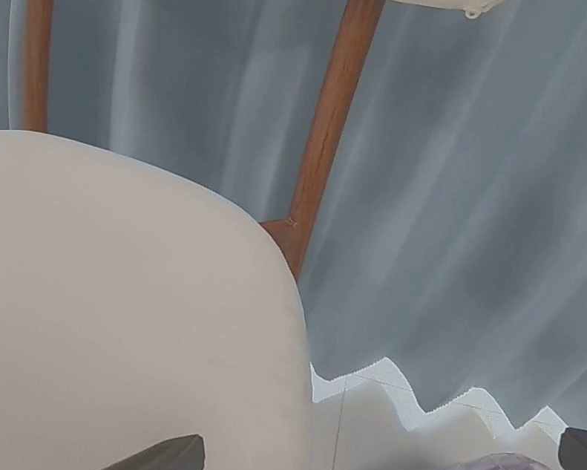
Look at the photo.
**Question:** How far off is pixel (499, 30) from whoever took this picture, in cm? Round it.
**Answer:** 33 centimetres.

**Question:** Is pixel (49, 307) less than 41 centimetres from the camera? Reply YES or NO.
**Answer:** YES.

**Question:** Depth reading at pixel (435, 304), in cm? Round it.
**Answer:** 61 centimetres.

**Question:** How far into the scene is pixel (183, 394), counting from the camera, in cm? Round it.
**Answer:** 16 centimetres.

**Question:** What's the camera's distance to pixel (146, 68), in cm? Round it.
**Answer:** 44 centimetres.

